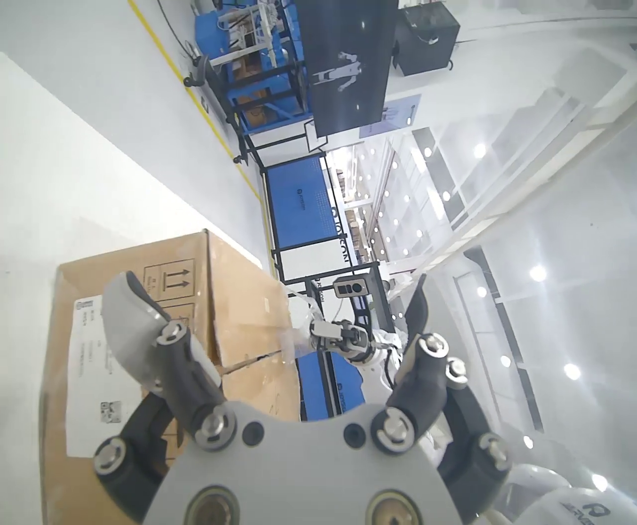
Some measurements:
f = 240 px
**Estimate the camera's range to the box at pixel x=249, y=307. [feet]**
The z-distance from the camera to the box at pixel x=249, y=307 is 0.9 feet.

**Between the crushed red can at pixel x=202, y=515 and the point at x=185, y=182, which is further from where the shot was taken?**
I'd need a view that shows the crushed red can, and this one doesn't.

